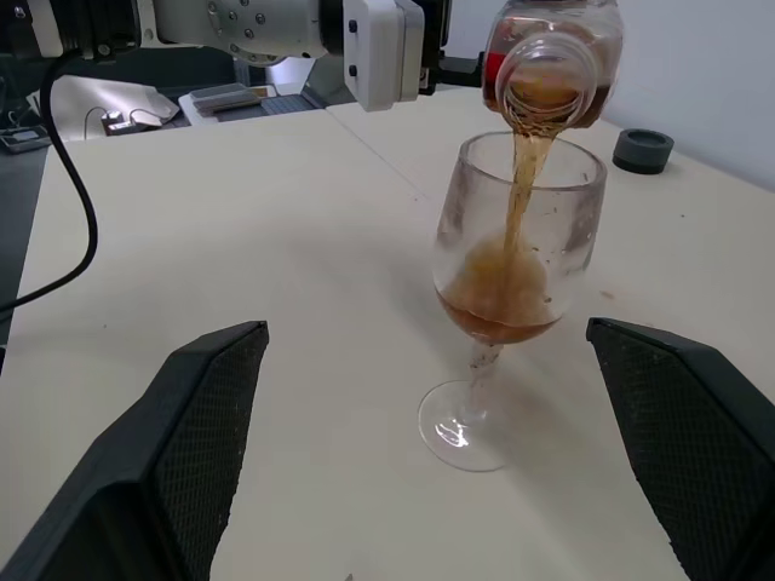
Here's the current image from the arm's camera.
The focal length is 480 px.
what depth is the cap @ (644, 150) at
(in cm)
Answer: 58.4 cm
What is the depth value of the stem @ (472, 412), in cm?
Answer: 30.1 cm
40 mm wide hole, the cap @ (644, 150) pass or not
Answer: No
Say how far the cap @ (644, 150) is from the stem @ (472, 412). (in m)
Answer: 0.462 m
